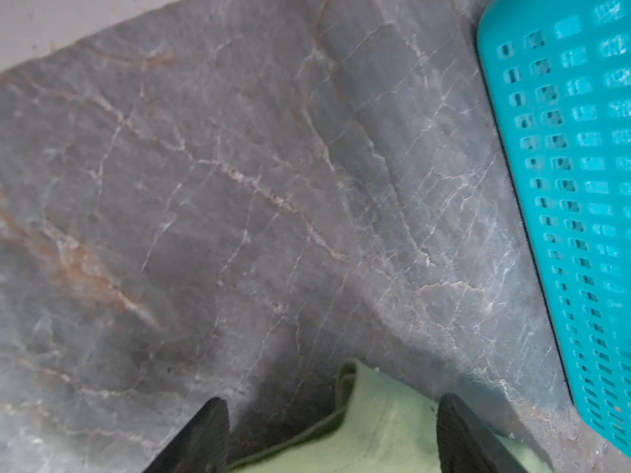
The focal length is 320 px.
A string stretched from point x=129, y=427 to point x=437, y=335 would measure 0.134 m.
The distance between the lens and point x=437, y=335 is 0.162 m.
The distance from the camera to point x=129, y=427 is 0.102 m.
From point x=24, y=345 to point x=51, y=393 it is 0.014 m.
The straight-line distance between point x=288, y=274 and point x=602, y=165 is 0.137 m.
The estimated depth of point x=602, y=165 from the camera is 0.128 m.
